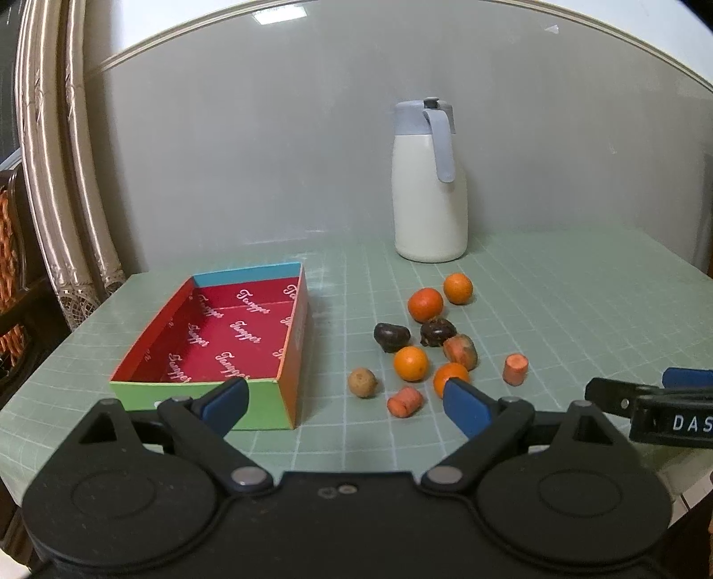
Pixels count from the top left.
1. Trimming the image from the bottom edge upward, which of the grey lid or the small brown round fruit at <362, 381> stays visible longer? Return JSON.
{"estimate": "the grey lid"}
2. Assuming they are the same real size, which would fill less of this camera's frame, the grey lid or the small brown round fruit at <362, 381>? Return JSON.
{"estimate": "the grey lid"}
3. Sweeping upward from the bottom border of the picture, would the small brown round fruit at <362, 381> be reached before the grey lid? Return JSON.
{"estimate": "yes"}
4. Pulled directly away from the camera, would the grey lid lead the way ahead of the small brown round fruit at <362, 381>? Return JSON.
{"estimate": "yes"}
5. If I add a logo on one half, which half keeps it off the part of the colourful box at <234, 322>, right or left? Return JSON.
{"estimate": "right"}
